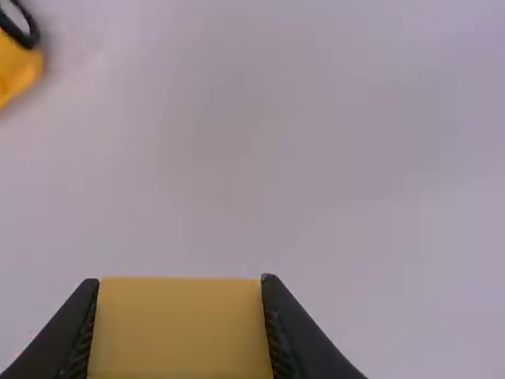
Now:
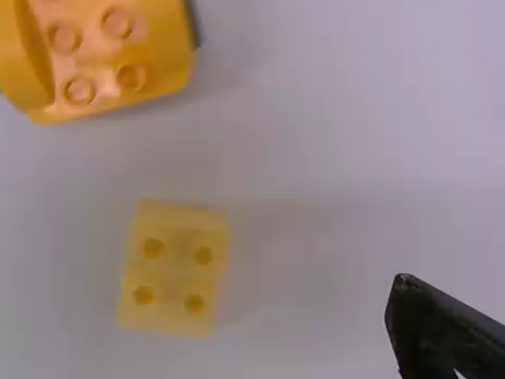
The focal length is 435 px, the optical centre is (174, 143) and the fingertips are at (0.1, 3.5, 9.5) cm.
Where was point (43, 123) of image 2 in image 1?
out of view
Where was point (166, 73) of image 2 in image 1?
[13, 75]
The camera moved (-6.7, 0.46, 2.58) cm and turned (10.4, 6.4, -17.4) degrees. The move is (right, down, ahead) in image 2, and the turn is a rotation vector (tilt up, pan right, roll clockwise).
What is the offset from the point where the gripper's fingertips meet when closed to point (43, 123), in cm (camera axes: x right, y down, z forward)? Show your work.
Match in image 1: out of view, so can't triangulate
Estimated depth: about 13.4 cm
Right of the camera = (x - centre x) * depth / focal length = (43 - 174) * 13.4 / 435 = -4.0 cm
Down from the camera = (y - centre y) * depth / focal length = (123 - 143) * 13.4 / 435 = -0.6 cm
Offset = (right, down, depth) - fingertips = (-4.0, -0.6, 13.4) - (0.1, 3.5, 9.5) = (-4.1, -4.1, 3.9) cm
Between the fingers? no
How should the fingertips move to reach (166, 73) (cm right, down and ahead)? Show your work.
Match in image 1: (13, 75)
Lens distortion: small
With the camera's turn undone = (13, 75) rotated by (-10.4, -6.4, 17.4) degrees = (-23, 99)
Disparity in x = -23 - 166 = -189 px
Pixels from centre = -23 - 174 = -197 px
Depth = (focal length * move right - pixels from centre * move ahead) / disparity = (435 * (-6.7) - (-197) * 2.58) / (-189) = (-2914.5 - (-508.26)) / (-189) = -2406.24 / (-189) = 12.7 cm
Right of the camera = (x - centre x) * depth / focal length = (166 - 174) * 12.7 / 435 = -0.2 cm
Down from the camera = (y - centre y) * depth / focal length = (73 - 143) * 12.7 / 435 = -2.0 cm
Offset = (right, down, depth) - fingertips = (-0.2, -2.0, 12.7) - (0.1, 3.5, 9.5) = (-0.3, -5.5, 3.2) cm
Between the fingers? no
